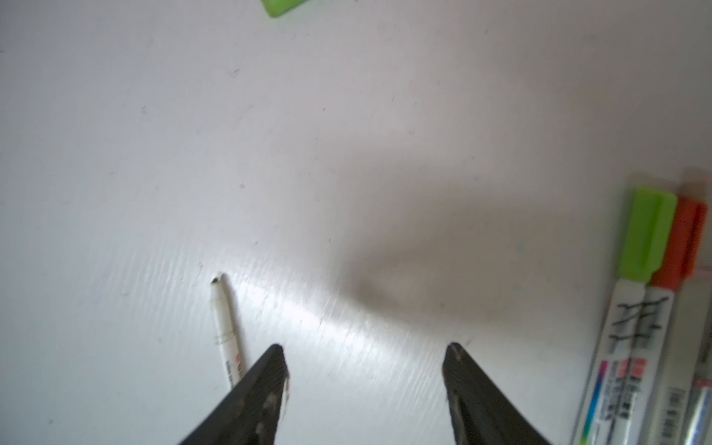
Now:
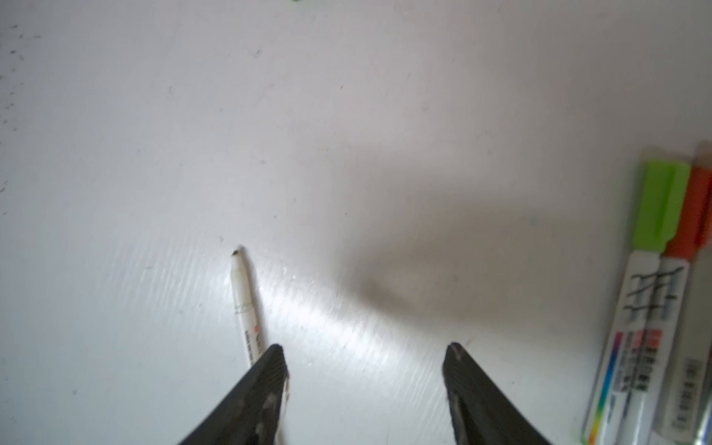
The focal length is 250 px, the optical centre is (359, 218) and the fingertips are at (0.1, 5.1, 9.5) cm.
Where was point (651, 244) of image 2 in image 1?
[637, 274]
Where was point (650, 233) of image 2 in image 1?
[636, 263]
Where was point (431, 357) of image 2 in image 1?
[427, 358]
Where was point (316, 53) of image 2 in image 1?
[301, 67]
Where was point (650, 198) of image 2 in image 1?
[637, 227]
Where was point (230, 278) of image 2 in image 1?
[210, 307]
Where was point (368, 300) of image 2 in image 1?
[361, 302]
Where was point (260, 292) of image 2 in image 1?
[244, 311]
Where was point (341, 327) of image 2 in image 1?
[334, 329]
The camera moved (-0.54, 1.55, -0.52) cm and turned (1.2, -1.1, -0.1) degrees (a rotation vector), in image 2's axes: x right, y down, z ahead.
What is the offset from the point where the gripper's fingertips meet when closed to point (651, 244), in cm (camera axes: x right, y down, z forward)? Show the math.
In image 1: (637, 274)
Lens distortion: small
Without the rotation = (637, 274) rotated by (-1.2, 1.1, 0.1) degrees = (649, 281)
Parallax in y = 281 - 244 = 37 px
Pixels from centre = 281 - 218 = 63 px
Depth = (focal length × move down - pixels from centre × move ahead) / parallax = (250 × 1.55 - 63 × (-0.52)) / 37 = (387.5 - (-32.76)) / 37 = 420.26 / 37 = 11.4 cm
Right of the camera = (x - centre x) × depth / focal length = (651 - 359) × 11.4 / 250 = 13.3 cm
Down from the camera = (y - centre y) × depth / focal length = (244 - 218) × 11.4 / 250 = 1.2 cm
Offset = (right, down, depth) - fingertips = (13.3, 1.2, 11.4) - (0.1, 5.1, 9.5) = (13.2, -3.9, 1.9) cm
Between the fingers? no
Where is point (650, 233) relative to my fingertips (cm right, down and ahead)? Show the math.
In image 1: (636, 263)
Lens distortion: small
Without the rotation = (636, 263) rotated by (-1.2, 1.1, 0.1) degrees = (648, 270)
Parallax in y = 270 - 233 = 37 px
Pixels from centre = 270 - 218 = 52 px
Depth = (focal length × move down - pixels from centre × move ahead) / parallax = (250 × 1.55 - 52 × (-0.52)) / 37 = (387.5 - (-27.04)) / 37 = 414.54 / 37 = 11.2 cm
Right of the camera = (x - centre x) × depth / focal length = (650 - 359) × 11.2 / 250 = 13.0 cm
Down from the camera = (y - centre y) × depth / focal length = (233 - 218) × 11.2 / 250 = 0.7 cm
Offset = (right, down, depth) - fingertips = (13.0, 0.7, 11.2) - (0.1, 5.1, 9.5) = (12.9, -4.4, 1.7) cm
Between the fingers? no
